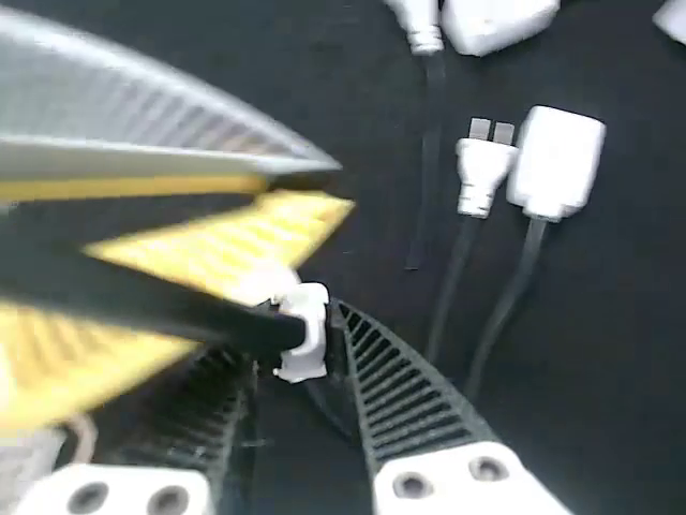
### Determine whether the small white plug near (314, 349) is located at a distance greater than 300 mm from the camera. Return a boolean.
false

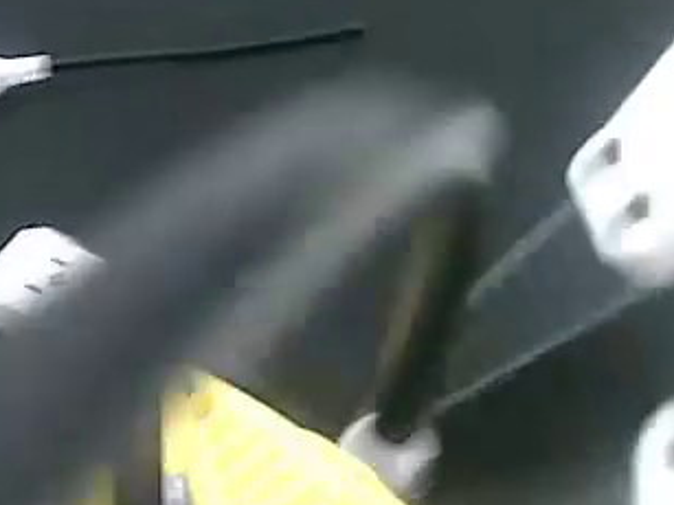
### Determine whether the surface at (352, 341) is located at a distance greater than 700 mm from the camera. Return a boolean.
false

